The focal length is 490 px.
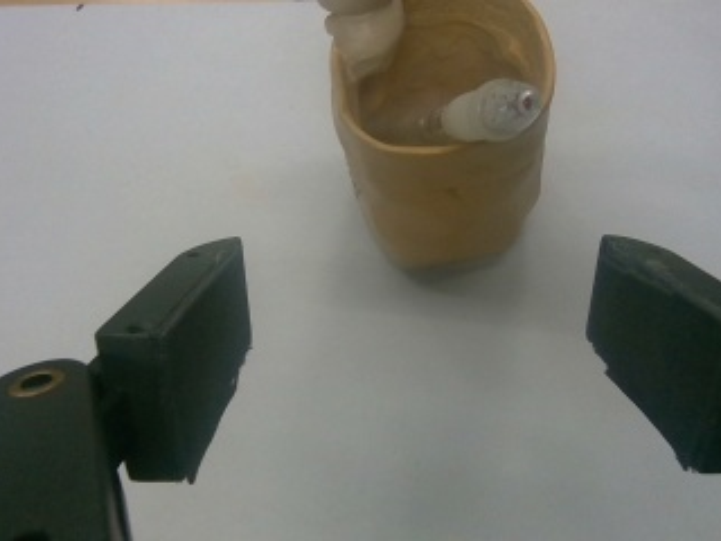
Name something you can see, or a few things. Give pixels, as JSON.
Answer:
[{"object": "cup", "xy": [440, 145]}]

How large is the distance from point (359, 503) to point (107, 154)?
0.212 metres

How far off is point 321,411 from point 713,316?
136mm

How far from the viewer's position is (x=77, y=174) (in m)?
0.254

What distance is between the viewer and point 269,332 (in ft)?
0.649

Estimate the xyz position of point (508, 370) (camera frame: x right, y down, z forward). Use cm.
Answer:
(5.4, 3.7, 17.6)

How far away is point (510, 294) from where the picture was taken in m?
0.190

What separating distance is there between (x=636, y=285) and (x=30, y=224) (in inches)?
10.36

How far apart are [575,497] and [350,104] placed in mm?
145

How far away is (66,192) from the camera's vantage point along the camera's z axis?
24.9cm

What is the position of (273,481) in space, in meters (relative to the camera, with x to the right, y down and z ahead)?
(-0.030, 0.074, 0.172)

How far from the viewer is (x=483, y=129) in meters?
0.118

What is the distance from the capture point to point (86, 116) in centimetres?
27.4

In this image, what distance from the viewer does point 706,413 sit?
0.239ft

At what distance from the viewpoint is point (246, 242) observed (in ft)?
0.721

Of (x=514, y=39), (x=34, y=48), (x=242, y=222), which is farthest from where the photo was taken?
(x=34, y=48)

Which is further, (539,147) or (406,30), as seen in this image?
(406,30)

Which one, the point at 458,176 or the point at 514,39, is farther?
the point at 514,39
